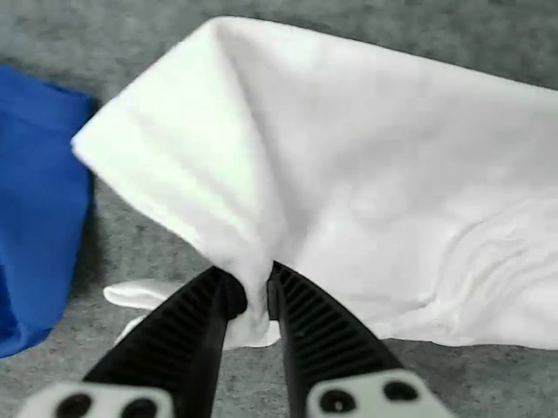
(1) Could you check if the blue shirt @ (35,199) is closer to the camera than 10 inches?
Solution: Yep
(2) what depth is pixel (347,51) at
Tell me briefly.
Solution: The camera is 5.5 inches from pixel (347,51).
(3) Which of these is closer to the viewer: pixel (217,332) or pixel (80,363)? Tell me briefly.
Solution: It's pixel (217,332).
